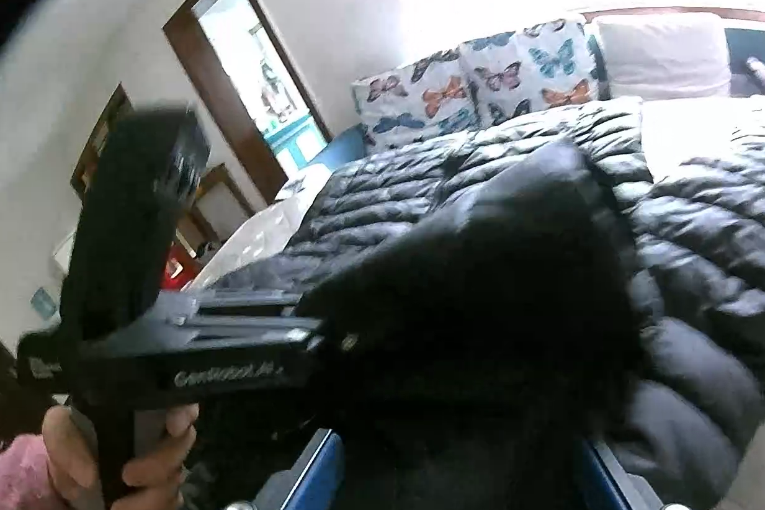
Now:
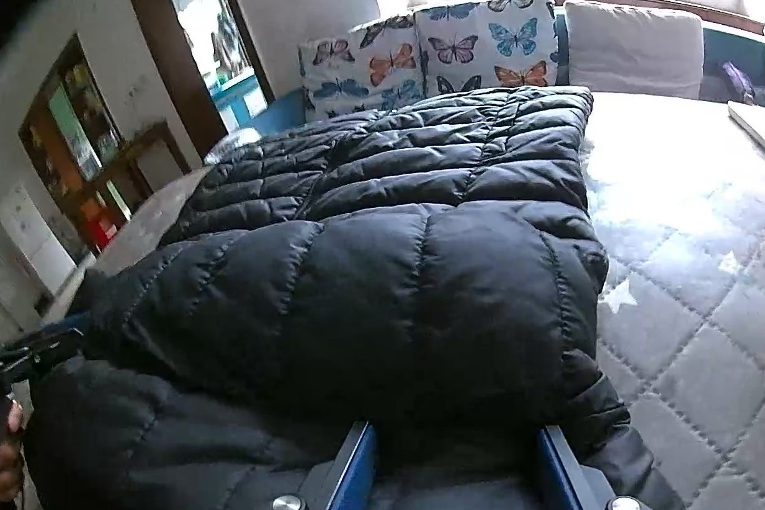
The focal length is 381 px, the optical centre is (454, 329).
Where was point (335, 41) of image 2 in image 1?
[386, 77]
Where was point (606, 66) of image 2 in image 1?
[642, 77]
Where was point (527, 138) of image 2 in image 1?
[606, 141]
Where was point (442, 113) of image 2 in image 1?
[532, 128]
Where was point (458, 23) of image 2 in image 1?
[500, 51]
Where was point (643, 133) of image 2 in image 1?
[689, 131]
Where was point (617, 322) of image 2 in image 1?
hidden
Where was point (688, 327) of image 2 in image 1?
hidden
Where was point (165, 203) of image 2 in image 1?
[264, 225]
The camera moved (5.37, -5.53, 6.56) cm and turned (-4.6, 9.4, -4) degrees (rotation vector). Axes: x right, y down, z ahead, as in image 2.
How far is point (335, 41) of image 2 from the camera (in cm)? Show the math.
In image 1: (386, 77)
Lens distortion: too large to triangulate
Estimated depth ≈ 113.6 cm
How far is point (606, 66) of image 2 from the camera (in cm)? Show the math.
In image 1: (642, 77)
Lens distortion: too large to triangulate
Estimated depth ≈ 102.0 cm
